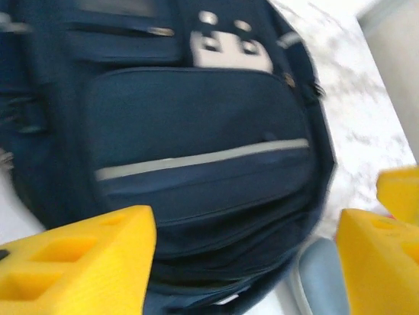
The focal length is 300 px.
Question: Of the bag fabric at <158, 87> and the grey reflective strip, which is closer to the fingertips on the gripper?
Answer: the grey reflective strip

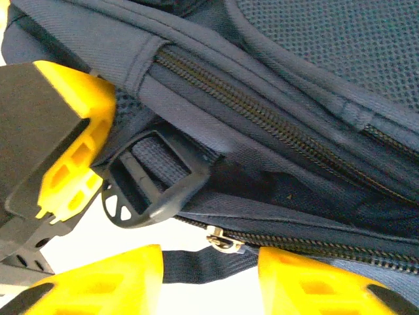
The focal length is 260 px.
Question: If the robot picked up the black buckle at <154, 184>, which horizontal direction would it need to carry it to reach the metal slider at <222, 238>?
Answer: right

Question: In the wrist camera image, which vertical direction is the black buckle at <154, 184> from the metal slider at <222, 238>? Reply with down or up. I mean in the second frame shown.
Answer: up

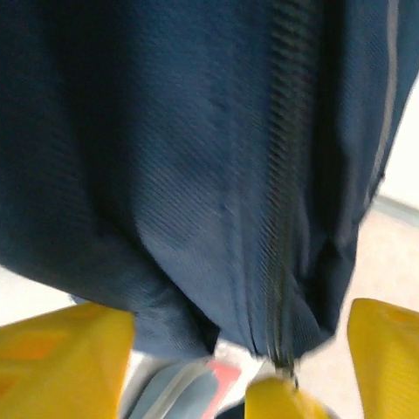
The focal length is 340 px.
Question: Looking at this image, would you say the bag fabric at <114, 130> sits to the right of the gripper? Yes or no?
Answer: no

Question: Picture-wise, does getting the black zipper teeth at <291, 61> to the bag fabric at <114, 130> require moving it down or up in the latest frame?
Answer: down

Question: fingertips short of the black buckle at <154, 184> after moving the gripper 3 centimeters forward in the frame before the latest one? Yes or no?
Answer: no

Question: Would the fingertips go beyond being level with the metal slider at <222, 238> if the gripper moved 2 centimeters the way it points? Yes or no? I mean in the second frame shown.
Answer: yes

